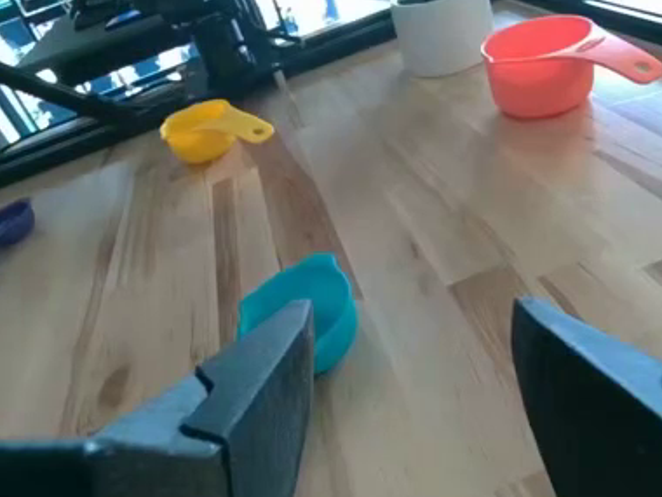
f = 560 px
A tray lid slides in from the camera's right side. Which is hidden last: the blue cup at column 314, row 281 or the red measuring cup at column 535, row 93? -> the blue cup
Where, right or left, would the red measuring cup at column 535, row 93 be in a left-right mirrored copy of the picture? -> left
